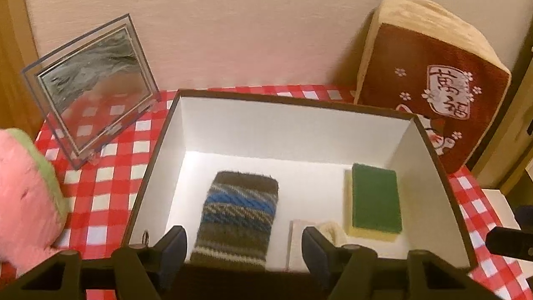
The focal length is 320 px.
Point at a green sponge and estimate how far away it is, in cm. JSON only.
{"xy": [374, 212], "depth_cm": 38.6}
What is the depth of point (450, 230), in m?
0.293
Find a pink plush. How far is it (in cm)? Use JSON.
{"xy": [2, 207], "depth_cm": 25.0}
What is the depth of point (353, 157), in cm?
47.3
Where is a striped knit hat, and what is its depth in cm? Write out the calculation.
Pixel: (241, 204)
Endpoints: (202, 214), (270, 228)
Size in the image = √((270 − 202)² + (228 − 214)²) = 69 px
Actual size ≈ 8.8 cm
Distance from the camera = focal length × actual size / size in the image = 320 × 8.8 / 69 = 40.8 cm
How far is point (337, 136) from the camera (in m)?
0.445
